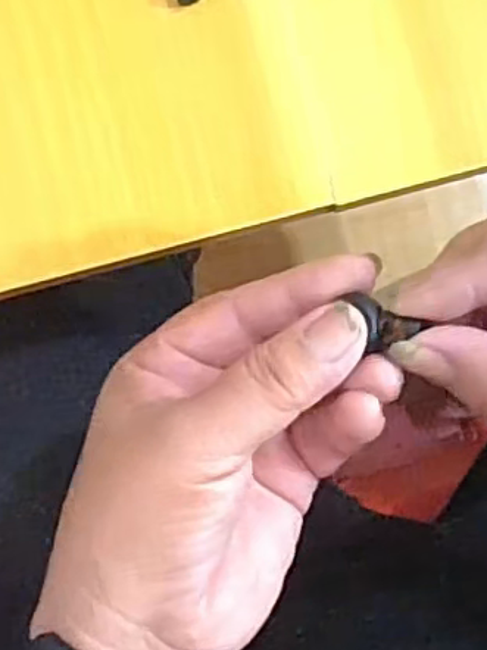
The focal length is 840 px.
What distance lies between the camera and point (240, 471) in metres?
0.22

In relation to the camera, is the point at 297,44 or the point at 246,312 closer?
the point at 246,312

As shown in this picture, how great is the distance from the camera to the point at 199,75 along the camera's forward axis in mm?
322

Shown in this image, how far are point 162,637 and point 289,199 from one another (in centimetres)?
16.3

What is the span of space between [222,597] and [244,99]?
0.18 metres

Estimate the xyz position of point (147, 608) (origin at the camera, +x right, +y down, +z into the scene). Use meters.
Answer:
(-0.025, 0.074, 0.219)

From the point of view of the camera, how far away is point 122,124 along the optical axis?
32.5cm

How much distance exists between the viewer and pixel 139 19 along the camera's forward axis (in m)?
0.33

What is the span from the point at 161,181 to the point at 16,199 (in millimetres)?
55

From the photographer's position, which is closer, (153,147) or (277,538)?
(277,538)

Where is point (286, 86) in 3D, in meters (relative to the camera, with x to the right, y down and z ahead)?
(0.016, -0.090, 0.317)

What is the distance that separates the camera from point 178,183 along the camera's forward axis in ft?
1.05

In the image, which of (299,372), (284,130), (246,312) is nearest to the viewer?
(299,372)

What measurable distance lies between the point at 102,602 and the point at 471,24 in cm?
24.7

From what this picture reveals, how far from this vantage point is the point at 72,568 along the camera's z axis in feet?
0.74

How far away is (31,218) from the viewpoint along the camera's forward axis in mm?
324

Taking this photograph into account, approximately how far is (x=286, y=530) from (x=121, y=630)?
0.06 metres

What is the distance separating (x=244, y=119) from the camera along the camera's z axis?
0.32 meters

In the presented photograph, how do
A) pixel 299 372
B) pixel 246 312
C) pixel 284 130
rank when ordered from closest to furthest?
pixel 299 372 < pixel 246 312 < pixel 284 130

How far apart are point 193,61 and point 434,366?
16.8 centimetres

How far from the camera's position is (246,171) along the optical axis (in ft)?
1.04

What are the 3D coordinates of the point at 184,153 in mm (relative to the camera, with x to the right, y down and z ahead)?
(-22, -65, 322)

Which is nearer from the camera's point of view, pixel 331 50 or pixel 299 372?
pixel 299 372
